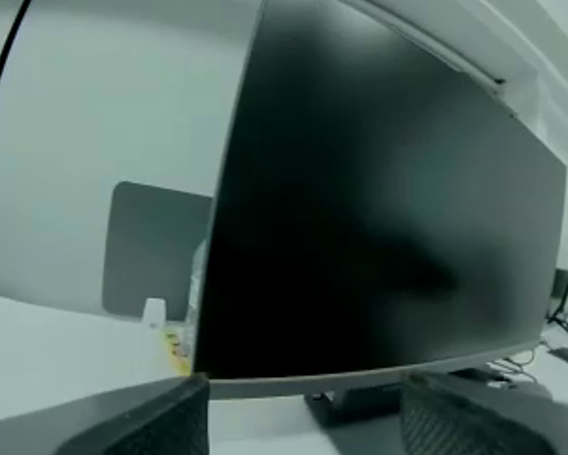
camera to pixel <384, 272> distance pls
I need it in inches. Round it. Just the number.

9

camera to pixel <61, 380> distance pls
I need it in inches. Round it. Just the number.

12

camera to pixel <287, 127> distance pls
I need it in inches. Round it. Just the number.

8

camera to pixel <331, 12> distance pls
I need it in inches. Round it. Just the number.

8

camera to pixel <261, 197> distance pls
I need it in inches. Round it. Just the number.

8

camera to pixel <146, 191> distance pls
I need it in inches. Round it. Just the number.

18

